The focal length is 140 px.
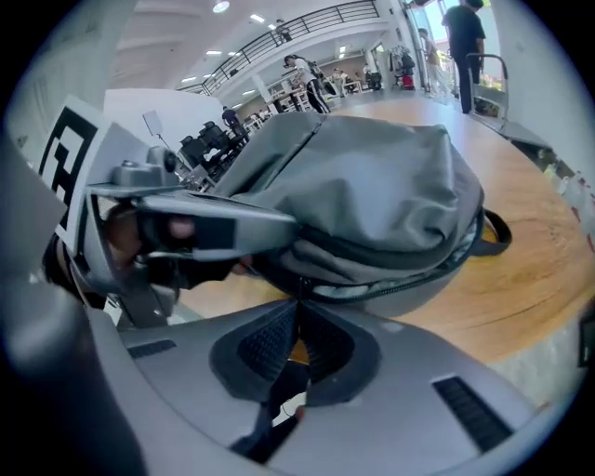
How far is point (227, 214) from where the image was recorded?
7.1cm

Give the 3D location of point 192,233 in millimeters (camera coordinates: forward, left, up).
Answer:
(63, 56, -1)

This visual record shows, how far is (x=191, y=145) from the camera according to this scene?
2159 mm

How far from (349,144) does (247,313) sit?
25.4cm

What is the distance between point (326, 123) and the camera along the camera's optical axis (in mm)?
232

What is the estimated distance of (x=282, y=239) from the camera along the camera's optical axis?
0.333 feet

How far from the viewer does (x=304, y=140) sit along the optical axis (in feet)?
0.76

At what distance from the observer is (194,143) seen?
220.3 centimetres

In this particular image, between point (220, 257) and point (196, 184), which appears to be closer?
point (220, 257)

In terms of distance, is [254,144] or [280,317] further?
[254,144]

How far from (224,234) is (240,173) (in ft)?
0.66

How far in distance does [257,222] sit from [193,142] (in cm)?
354.9

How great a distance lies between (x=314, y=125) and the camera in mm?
234

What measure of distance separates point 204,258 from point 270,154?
0.23 metres

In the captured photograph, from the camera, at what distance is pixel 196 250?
0.214 ft

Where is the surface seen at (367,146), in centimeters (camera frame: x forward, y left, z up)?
(18.4, -10.4, 13.2)

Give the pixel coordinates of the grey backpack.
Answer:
(371, 186)

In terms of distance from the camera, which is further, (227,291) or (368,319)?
(227,291)
